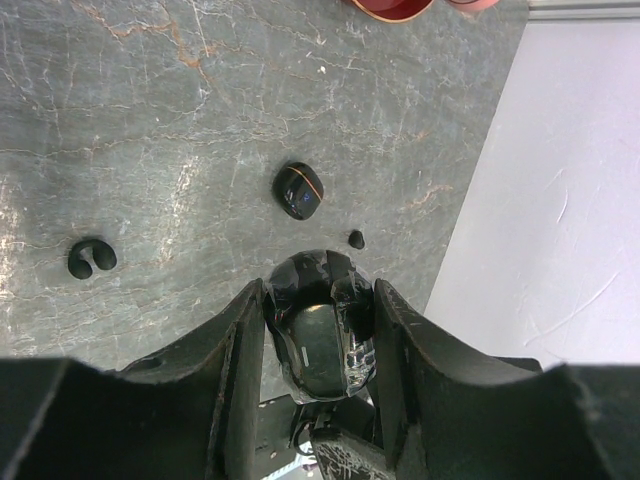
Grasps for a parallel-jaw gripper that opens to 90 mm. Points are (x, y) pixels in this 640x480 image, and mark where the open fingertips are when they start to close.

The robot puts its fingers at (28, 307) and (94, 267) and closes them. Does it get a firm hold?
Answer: No

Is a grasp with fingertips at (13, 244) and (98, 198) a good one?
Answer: No

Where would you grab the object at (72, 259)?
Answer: [[46, 289], [126, 231]]

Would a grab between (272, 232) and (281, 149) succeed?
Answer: No

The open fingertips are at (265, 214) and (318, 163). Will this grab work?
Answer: Yes

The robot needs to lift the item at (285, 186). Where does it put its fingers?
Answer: [[281, 226], [304, 152]]

